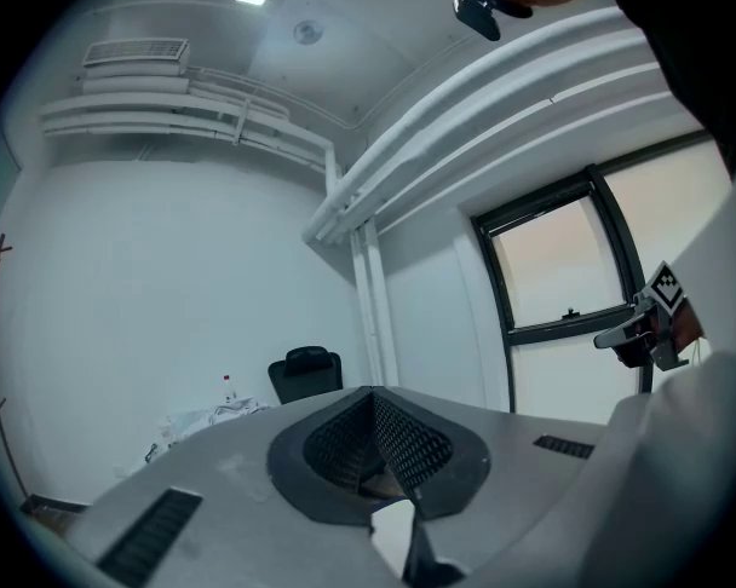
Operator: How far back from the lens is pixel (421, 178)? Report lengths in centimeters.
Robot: 111.7
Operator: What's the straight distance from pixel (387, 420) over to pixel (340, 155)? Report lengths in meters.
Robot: 2.308
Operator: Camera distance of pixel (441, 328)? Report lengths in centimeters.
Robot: 115.9
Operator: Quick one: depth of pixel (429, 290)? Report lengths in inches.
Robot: 48.9
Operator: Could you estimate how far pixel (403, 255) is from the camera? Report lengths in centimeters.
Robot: 142.0
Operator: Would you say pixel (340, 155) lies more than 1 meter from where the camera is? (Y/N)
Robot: Y.
